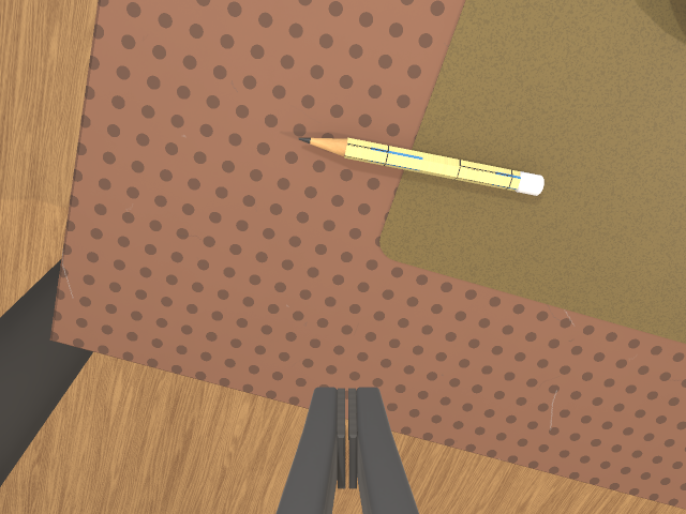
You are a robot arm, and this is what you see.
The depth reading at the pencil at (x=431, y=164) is 31.0 centimetres.
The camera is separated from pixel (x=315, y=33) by 29.4 centimetres.
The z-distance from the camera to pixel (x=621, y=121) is 31.0 centimetres.
